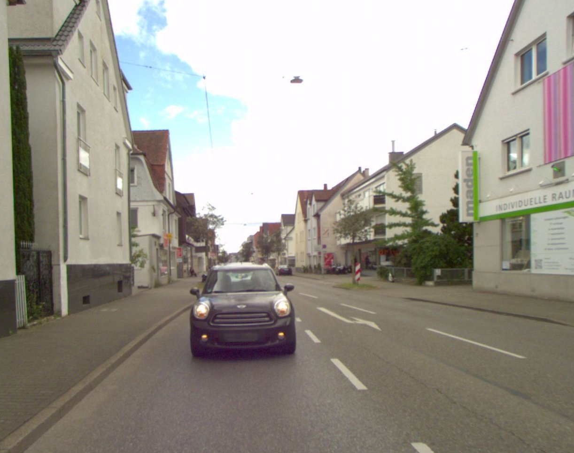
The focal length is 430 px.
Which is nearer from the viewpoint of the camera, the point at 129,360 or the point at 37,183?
the point at 129,360

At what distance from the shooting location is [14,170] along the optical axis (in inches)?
385

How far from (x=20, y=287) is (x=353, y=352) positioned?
7457 mm

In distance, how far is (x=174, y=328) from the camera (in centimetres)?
1088

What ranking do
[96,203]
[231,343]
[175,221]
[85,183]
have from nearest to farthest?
[231,343] → [85,183] → [96,203] → [175,221]

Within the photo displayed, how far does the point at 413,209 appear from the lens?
3285cm

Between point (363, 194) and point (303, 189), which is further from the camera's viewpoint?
point (303, 189)

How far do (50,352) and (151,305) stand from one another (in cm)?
898

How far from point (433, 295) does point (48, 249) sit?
15.6 meters

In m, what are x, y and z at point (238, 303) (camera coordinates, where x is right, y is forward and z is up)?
(-0.86, 7.16, -1.32)

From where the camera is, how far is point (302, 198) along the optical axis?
2535 inches

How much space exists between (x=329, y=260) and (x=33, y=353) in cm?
4516

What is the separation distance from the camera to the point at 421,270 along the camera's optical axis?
2524 centimetres

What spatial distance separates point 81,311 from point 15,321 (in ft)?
13.0

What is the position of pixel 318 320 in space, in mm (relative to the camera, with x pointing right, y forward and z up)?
(792, 11732, -2633)

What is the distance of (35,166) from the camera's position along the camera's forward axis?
1122 centimetres

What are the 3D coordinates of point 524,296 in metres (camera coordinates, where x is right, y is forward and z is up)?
(8.70, 16.87, -2.69)

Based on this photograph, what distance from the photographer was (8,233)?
8.35m

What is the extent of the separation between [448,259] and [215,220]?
14.7 meters

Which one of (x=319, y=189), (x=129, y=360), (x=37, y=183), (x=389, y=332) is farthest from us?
(x=319, y=189)

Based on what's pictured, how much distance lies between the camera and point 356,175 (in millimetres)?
52708

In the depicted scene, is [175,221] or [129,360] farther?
[175,221]

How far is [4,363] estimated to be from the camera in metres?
6.33
